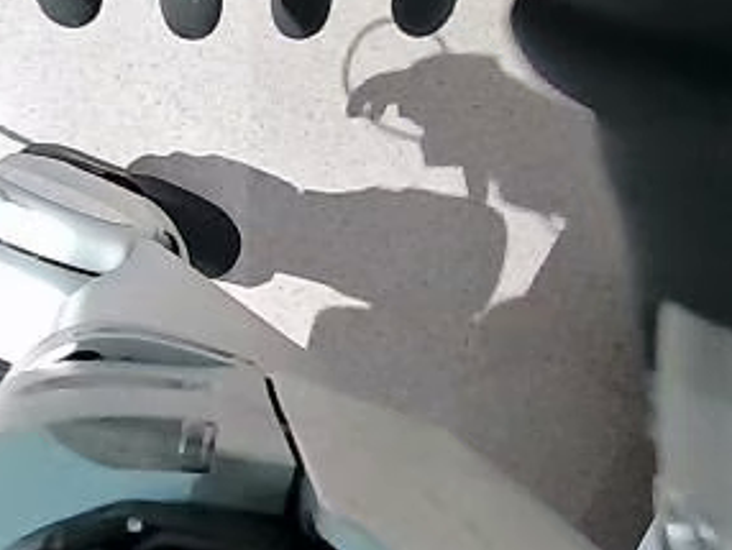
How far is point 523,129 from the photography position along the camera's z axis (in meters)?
0.735

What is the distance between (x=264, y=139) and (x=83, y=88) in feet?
0.542

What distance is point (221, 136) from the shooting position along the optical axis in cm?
66.4

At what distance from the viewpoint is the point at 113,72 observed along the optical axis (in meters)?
0.590

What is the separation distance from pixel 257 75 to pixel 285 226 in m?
0.133

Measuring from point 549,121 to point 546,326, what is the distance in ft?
0.610

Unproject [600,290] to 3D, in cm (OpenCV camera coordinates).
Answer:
(21.1, 1.3, 78.2)

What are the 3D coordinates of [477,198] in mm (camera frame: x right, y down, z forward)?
(96, -70, 729)

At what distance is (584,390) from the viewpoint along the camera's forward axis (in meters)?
0.786

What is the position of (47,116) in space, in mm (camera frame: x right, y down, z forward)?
(-239, -120, 558)

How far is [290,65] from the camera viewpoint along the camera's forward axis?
2.215 ft

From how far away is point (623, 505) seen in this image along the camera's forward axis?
783 mm

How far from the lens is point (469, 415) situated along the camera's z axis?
2.458 feet

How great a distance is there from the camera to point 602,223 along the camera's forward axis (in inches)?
30.45

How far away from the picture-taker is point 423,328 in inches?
28.70
